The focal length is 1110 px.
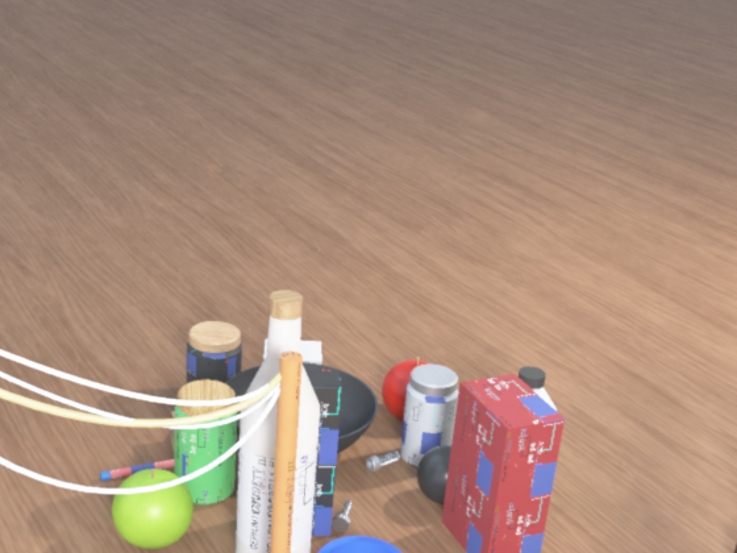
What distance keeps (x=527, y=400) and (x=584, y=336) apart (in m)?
0.588

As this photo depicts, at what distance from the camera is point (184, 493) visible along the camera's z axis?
112.1cm

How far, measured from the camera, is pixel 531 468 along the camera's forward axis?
110.4cm

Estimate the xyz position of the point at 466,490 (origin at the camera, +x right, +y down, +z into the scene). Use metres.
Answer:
(0.103, 0.225, 1.156)

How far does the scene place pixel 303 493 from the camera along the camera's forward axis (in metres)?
1.065

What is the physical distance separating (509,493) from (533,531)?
0.067 meters

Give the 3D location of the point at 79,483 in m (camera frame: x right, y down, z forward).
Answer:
(-0.324, 0.233, 1.226)

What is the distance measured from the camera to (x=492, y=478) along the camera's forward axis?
43.45 inches

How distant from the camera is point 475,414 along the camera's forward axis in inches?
44.18

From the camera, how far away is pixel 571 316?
1745 millimetres

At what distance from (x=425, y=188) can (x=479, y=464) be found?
1.193 metres

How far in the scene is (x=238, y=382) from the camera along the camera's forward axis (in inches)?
53.70

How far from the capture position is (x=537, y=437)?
1090mm

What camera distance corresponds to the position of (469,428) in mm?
1138

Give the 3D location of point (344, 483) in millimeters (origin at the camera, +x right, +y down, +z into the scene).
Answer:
(-28, 240, 1269)
